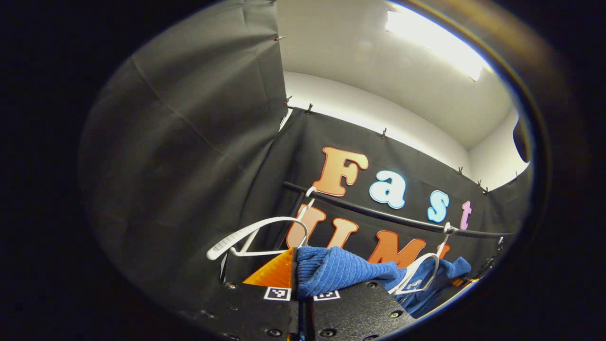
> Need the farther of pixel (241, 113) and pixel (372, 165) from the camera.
I think pixel (372, 165).
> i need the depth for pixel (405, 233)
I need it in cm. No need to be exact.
Maybe 59 cm.
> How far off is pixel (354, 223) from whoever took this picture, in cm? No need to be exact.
Estimated at 65 cm.
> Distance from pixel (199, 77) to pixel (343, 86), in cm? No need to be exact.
Roughly 202 cm.
